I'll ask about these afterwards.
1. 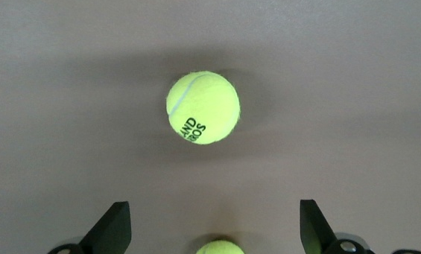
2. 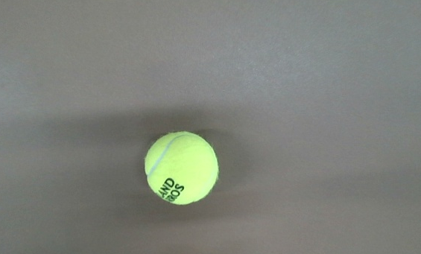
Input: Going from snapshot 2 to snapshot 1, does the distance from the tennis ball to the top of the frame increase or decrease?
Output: decrease
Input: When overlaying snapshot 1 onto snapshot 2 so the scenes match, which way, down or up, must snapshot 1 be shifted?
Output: down
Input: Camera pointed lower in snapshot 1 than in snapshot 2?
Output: yes
